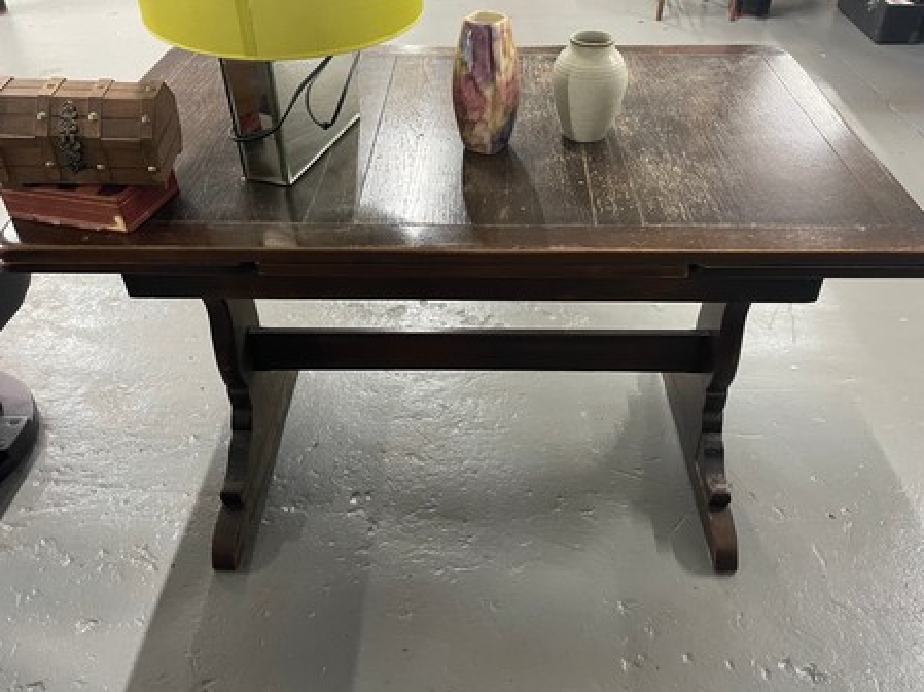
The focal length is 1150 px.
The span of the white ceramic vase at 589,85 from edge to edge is 11 cm.
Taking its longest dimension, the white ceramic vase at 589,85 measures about 17 cm.
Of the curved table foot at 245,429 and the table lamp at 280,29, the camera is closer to the table lamp.
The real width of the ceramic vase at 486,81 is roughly 10 cm.
